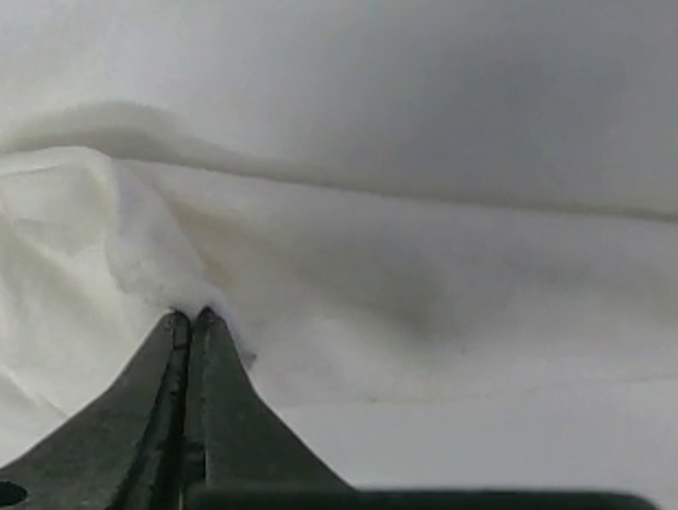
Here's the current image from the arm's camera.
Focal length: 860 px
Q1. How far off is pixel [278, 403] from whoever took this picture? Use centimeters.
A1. 18.9 cm from the camera.

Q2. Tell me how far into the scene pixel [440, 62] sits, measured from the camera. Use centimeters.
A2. 14.9 cm or so.

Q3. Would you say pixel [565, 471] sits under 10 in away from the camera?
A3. yes

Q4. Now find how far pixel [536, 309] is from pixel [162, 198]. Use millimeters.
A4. About 79 mm apart.

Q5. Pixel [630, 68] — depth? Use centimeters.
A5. Maybe 15.3 cm.

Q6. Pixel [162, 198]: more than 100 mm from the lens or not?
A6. yes

